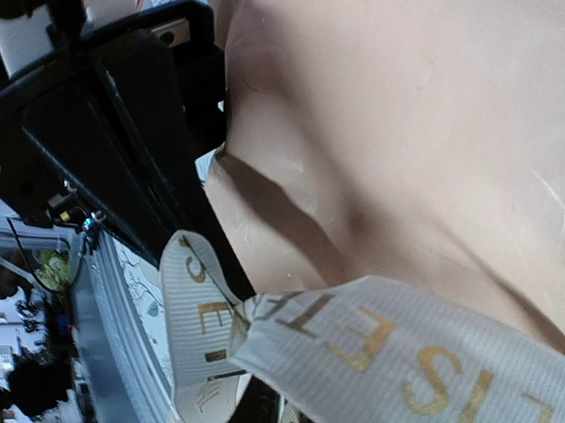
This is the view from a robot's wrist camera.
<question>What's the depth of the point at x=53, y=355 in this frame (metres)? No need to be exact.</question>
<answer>2.27 metres</answer>
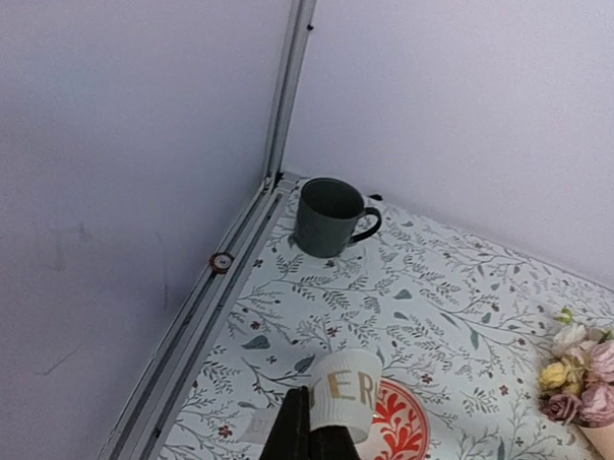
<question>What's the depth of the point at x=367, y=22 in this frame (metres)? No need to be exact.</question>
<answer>0.46 metres</answer>
